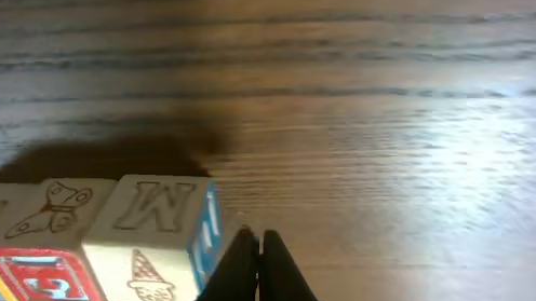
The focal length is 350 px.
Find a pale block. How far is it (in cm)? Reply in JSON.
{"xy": [152, 240], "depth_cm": 9.2}
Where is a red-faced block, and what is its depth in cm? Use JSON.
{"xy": [39, 263], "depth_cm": 10.1}
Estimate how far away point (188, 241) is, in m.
0.091
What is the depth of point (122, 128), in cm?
11.1
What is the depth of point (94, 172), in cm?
12.1
